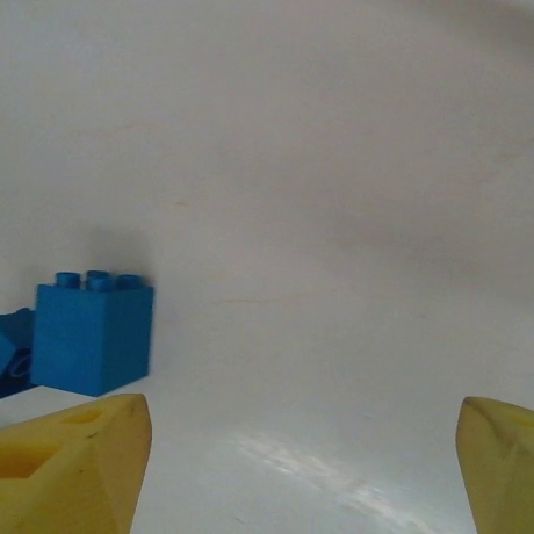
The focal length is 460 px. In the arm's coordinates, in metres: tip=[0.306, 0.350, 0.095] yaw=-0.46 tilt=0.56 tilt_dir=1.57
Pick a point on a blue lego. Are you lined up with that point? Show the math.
Blue lego: pixel (91, 336)
Going straight down, the gripper lands at: (359, 351)
Offset right in the image: about -0.093 m
Offset up in the image: about 0.006 m
Image right, in the arm's axes = (cos(yaw), sin(yaw)) = (cos(-0.46), sin(-0.46)) = (0.896, -0.444)
Image up, in the arm's axes = (-sin(yaw), cos(yaw)) = (0.444, 0.896)
Move = offset right * image right + offset up * image up = -0.093 * (0.896, -0.444) + 0.006 * (0.444, 0.896) = (-0.081, 0.047) m
Goal = tip + move = (0.306, 0.350) + (-0.081, 0.047) = (0.225, 0.397) m
Distance to move = sqrt((-0.081)^2 + 0.047^2) = 0.094 m
Lined up (within 0.02 m)? 0.094 >= 0.02, so no
